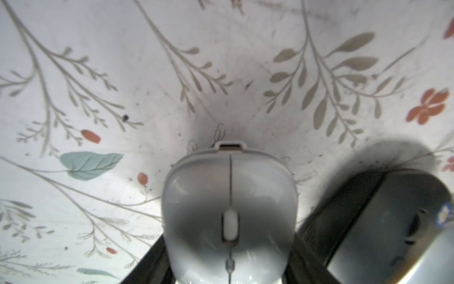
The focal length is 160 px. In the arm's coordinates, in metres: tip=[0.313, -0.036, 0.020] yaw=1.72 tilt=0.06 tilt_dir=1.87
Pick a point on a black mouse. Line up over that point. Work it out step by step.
Black mouse: pixel (383, 221)
Spot straight below the gripper: (225, 219)
Gap right in the image: about 0.076 m
Gap up in the image: about 0.021 m
Image right, in the arm's axes = (cos(yaw), sin(yaw)) = (cos(1.72), sin(1.72)) = (-0.149, 0.989)
Image up, in the arm's axes = (-sin(yaw), cos(yaw)) = (-0.989, -0.149)
Move = gap right * image right + gap up * image up = 0.076 * (-0.149, 0.989) + 0.021 * (-0.989, -0.149) = (-0.032, 0.072) m
Goal = tip + move = (0.313, -0.036) + (-0.032, 0.072) = (0.281, 0.036) m
Length of the move = sqrt((-0.032)^2 + 0.072^2) = 0.079 m
Lined up before the move (within 0.02 m)? 0.079 >= 0.02, so no
